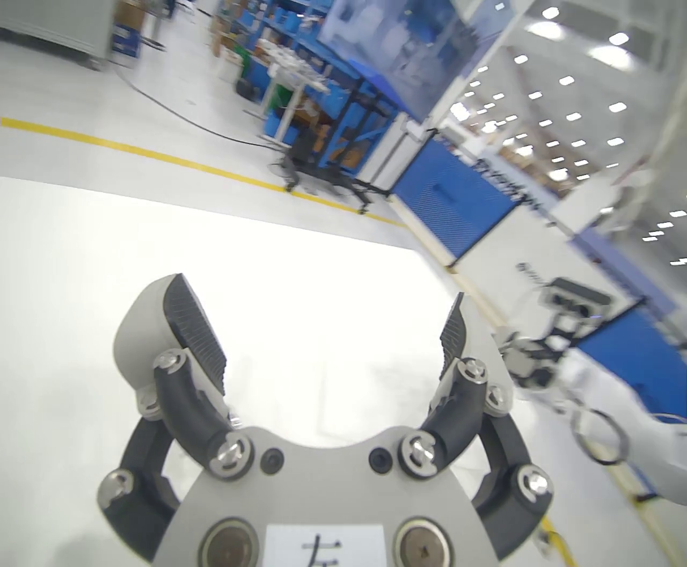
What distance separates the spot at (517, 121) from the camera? Approximately 5.99 metres.
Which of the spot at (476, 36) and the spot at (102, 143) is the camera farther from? The spot at (476, 36).
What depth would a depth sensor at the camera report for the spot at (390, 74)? Approximately 1.97 metres.
